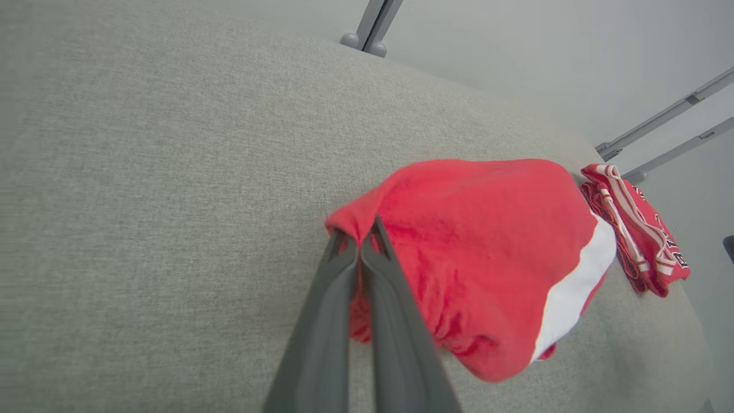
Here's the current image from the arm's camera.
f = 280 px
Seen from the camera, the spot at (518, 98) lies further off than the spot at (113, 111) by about 0.631 m.
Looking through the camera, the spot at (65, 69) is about 0.183 m away.
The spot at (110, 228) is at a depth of 0.148 m.
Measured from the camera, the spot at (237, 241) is 0.170 m away.
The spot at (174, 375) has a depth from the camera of 0.131 m.
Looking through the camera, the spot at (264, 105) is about 0.233 m away.
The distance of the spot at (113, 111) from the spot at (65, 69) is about 0.052 m.
